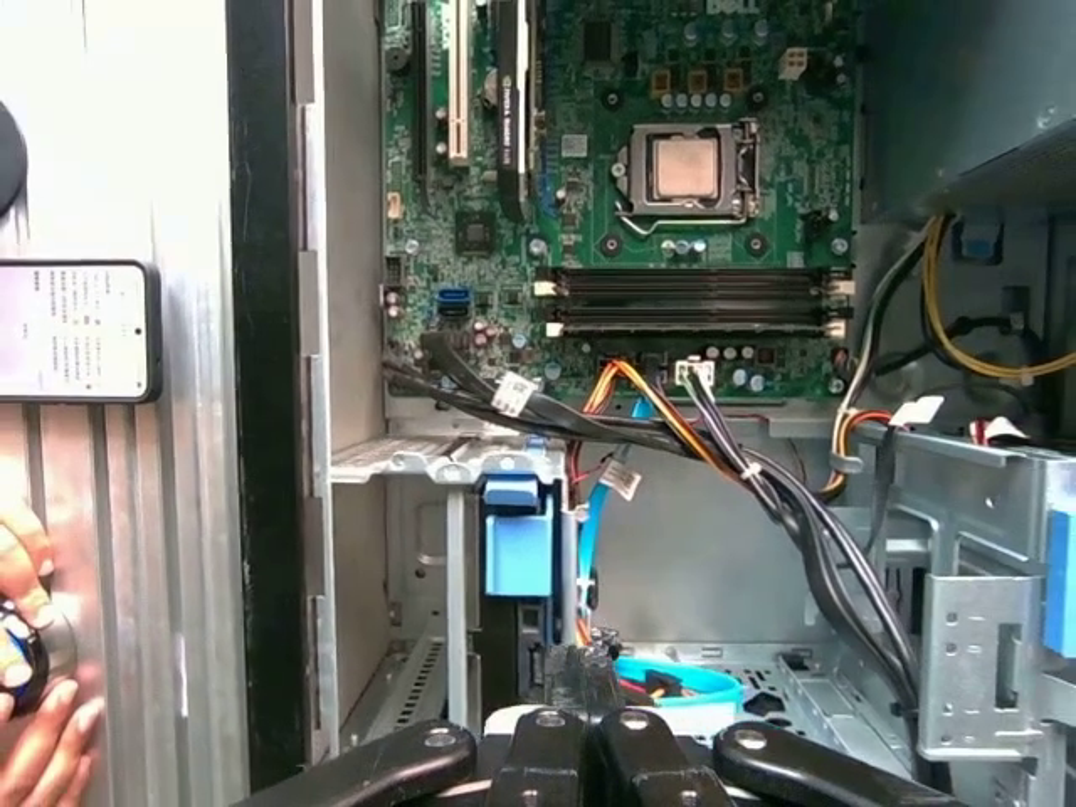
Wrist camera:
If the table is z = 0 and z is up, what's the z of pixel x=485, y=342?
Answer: 2.7 cm
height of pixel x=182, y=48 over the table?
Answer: 0.0 cm
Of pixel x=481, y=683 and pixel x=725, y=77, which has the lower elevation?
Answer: pixel x=725, y=77
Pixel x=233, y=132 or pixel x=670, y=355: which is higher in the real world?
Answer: pixel x=233, y=132
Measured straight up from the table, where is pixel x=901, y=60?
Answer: 4.4 cm
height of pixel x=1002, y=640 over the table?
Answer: 16.0 cm
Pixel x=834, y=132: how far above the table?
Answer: 1.5 cm
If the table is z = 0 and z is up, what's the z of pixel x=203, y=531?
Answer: 0.0 cm
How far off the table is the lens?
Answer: 37.1 cm
